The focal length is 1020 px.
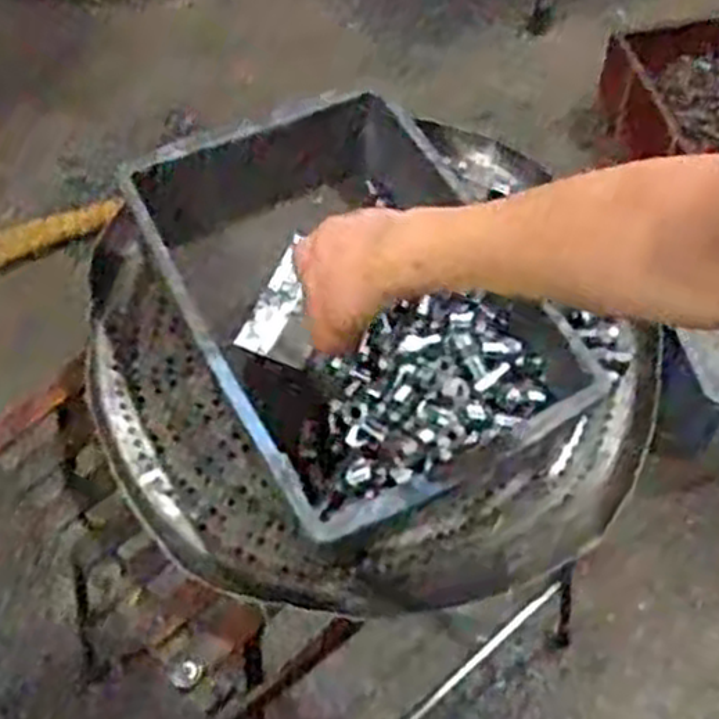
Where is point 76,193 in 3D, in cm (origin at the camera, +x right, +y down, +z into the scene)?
(-47.9, -28.2, 174.0)

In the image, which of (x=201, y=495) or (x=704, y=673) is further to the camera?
(x=704, y=673)

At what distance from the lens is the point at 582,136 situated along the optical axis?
172.7 centimetres

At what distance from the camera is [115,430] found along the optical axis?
660 mm

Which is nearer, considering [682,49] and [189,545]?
[189,545]

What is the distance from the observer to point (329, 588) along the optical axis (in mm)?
611

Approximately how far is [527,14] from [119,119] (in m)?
0.825

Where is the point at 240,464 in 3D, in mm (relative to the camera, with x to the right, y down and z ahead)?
(-78, 69, 669)

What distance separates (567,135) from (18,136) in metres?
0.916

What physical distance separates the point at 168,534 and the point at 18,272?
1.054 metres

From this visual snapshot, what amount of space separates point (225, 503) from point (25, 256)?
104.5 centimetres

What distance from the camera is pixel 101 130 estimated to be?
1.717m

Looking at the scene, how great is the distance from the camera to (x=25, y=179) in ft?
5.618

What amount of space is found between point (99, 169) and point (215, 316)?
1127 mm

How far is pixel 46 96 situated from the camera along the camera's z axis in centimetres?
167.6

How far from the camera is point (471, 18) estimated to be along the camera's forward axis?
6.653ft

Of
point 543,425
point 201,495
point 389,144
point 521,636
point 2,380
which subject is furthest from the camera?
point 2,380

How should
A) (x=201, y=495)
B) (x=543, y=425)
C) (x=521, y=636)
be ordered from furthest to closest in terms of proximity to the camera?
(x=521, y=636) → (x=201, y=495) → (x=543, y=425)

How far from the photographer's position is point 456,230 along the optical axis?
0.510 m

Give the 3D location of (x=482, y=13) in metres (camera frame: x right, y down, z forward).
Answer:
(0.247, -0.694, 2.039)

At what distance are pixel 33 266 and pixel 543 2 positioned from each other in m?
1.108

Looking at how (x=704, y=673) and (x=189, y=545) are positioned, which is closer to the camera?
(x=189, y=545)

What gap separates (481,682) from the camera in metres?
1.207
